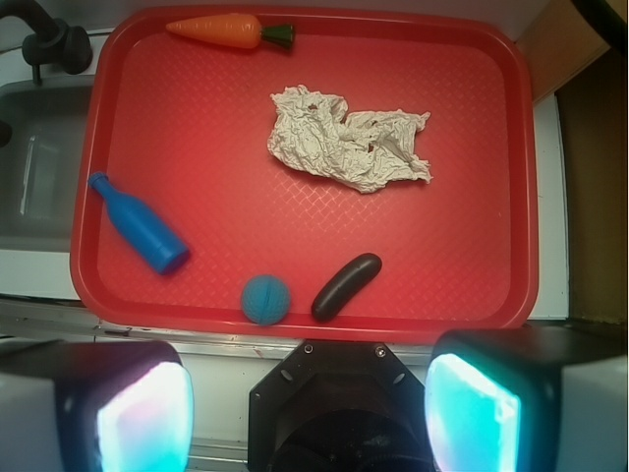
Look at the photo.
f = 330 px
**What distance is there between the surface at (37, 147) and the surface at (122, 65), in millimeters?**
About 122mm apart.

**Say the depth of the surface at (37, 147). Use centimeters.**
31.5cm from the camera.

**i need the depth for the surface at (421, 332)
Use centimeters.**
It's roughly 27.0cm from the lens.

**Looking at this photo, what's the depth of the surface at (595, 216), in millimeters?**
Approximately 262mm.

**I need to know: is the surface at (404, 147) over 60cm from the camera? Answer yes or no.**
No

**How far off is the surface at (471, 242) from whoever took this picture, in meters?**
It's roughly 0.287m from the lens.

